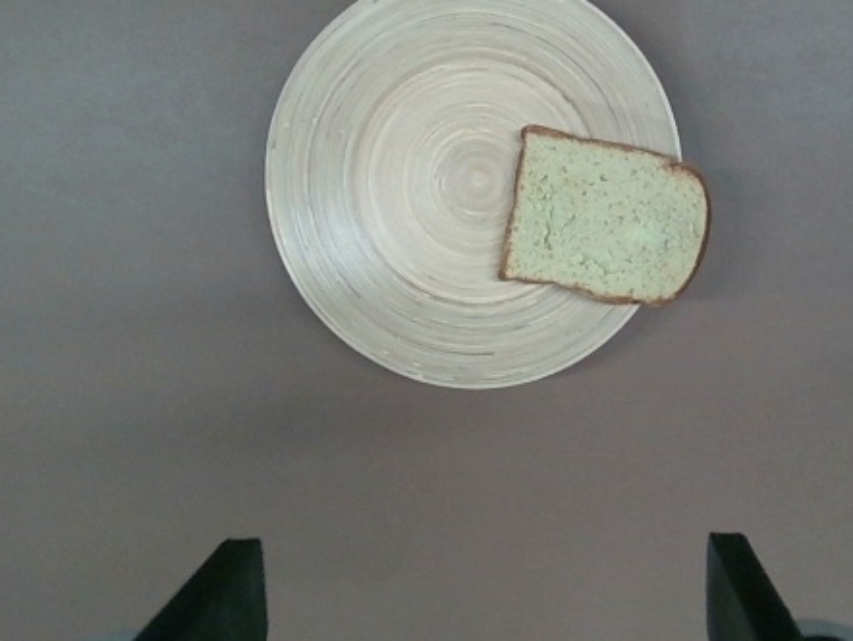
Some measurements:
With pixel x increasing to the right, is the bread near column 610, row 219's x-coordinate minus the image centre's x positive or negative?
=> positive
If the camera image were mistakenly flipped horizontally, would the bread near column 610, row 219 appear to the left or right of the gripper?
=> left
